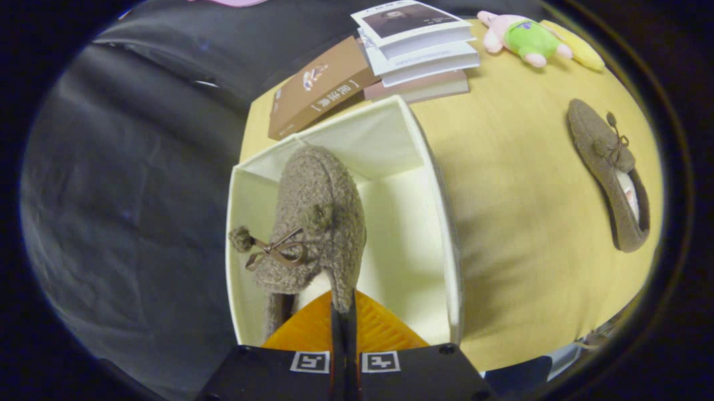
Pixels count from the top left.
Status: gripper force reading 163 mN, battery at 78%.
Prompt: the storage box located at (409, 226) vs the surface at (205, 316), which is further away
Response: the surface at (205, 316)

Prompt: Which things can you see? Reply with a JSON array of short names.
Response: ["shoes", "storage box", "books", "brown box", "plush toy", "table", "black sheet", "gripper"]

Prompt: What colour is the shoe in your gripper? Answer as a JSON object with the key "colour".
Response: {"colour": "brown"}

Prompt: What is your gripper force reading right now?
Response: 163 mN

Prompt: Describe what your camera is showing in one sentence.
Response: My gripper is holding a brown shoe over an open cream box on a yellow table, with a matching shoe to the right and books and a soft toy near the far edge.

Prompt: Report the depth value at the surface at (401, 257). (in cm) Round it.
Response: 26 cm

